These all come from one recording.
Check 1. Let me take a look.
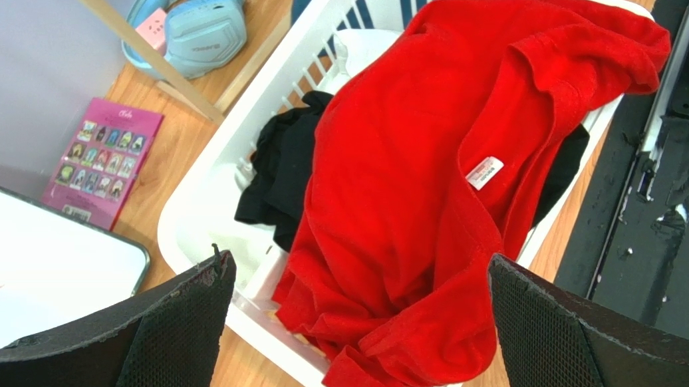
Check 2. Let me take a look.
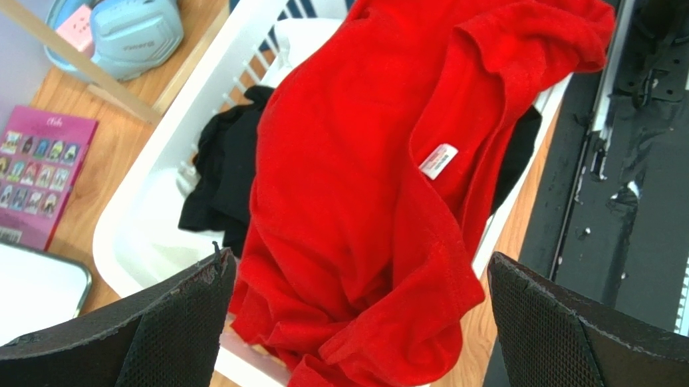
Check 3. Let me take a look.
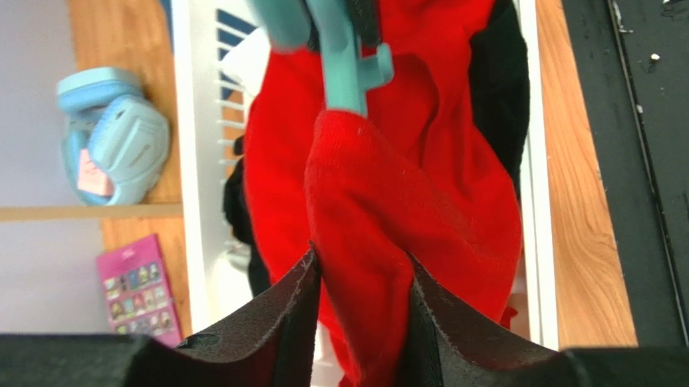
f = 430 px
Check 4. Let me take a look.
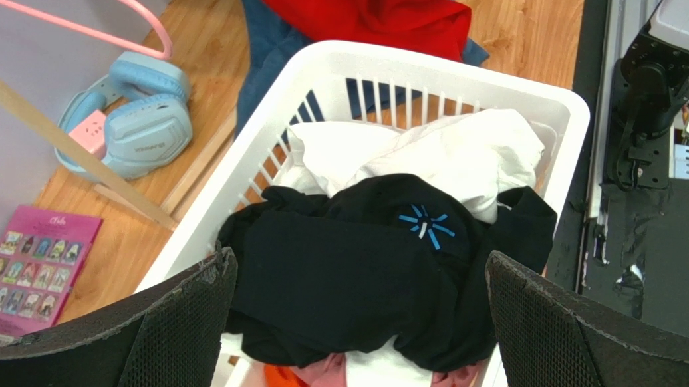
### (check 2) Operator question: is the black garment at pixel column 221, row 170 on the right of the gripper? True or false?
False.

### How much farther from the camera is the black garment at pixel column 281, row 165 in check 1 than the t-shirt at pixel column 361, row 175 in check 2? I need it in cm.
12.5 cm.

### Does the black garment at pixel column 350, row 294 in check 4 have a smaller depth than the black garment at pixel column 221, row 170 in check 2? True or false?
True.

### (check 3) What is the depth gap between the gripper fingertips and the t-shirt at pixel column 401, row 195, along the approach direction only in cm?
1.5 cm.

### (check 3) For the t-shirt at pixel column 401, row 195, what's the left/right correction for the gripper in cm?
1.4 cm to the right.

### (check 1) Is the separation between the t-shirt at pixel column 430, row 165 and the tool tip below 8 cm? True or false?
False.

